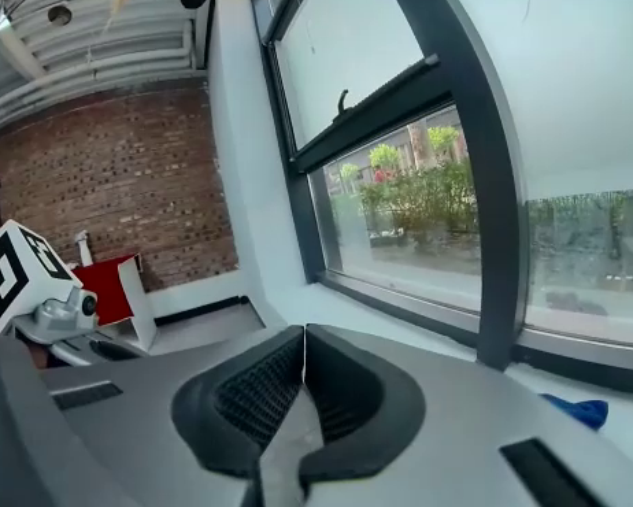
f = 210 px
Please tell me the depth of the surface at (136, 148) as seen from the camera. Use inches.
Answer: 56.4in.
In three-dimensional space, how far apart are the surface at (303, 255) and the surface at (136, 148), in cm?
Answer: 193.6cm.
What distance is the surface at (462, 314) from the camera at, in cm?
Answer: 52.1cm.
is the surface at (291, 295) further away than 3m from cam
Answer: No.
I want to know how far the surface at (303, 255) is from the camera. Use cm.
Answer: 114.7cm.
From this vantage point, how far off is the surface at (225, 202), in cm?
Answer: 194.4cm.
